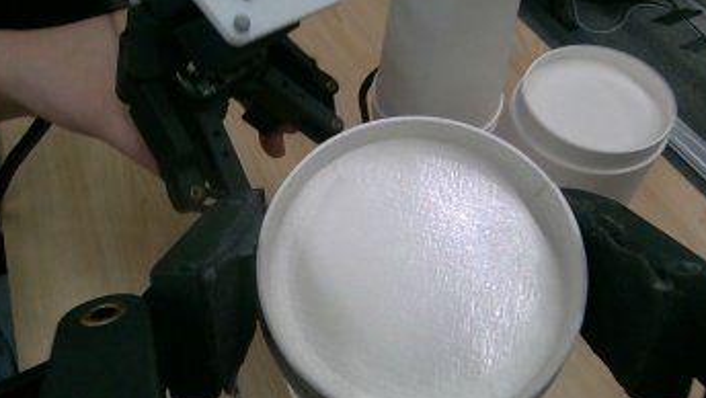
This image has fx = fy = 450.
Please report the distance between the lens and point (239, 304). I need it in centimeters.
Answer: Approximately 7.8cm.
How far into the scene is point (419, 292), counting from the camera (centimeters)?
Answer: 8.0cm or so.
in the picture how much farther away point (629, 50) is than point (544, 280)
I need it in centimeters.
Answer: Roughly 130.3cm.
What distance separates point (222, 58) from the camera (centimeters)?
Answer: Maybe 18.1cm.
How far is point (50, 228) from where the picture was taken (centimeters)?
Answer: Point (50, 228) sits about 42.4cm away.
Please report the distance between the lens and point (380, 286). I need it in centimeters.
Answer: 8.0cm.
